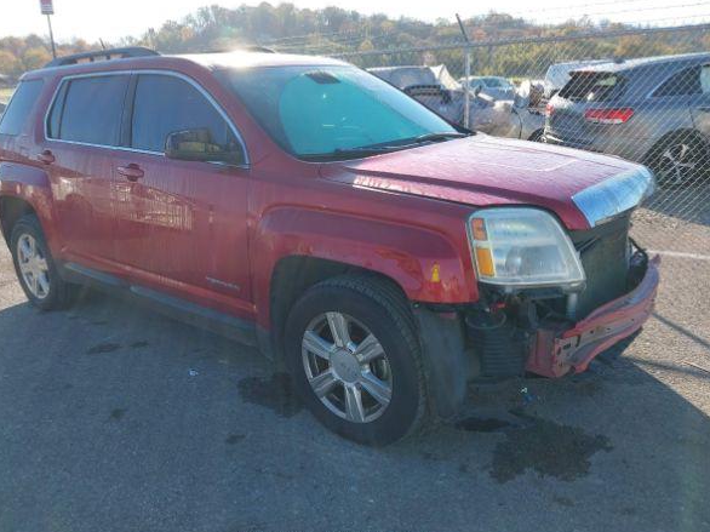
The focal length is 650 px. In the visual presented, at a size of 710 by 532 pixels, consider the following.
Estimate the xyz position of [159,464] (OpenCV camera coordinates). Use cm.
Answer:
(-95, 96, 316)

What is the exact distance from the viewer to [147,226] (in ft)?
13.2

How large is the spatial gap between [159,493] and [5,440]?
3.60 feet

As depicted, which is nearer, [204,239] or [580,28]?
[204,239]

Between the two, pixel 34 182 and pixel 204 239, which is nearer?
pixel 204 239

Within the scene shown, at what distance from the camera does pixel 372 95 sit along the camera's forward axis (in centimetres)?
419

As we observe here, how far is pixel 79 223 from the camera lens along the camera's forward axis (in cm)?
459

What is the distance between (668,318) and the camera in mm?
4651

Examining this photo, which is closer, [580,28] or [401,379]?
[401,379]

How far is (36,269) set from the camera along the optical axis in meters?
5.34

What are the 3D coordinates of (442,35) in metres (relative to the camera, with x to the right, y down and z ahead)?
(1.96, -5.13, 14.55)

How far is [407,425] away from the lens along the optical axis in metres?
3.05

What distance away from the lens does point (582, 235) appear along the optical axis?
2.96 m

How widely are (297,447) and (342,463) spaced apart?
0.27 meters

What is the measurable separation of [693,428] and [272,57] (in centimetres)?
322

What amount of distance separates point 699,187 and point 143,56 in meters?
6.96

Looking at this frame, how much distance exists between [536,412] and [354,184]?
158cm

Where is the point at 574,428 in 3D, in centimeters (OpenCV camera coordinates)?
(112, 82, 335)

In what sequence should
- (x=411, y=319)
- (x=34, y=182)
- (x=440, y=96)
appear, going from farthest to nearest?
(x=440, y=96), (x=34, y=182), (x=411, y=319)

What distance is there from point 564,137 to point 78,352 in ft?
21.4

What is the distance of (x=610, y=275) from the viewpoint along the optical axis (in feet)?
11.1

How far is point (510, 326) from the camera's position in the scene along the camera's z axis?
2930 mm

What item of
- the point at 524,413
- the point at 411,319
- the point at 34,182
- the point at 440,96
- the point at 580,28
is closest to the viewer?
the point at 411,319
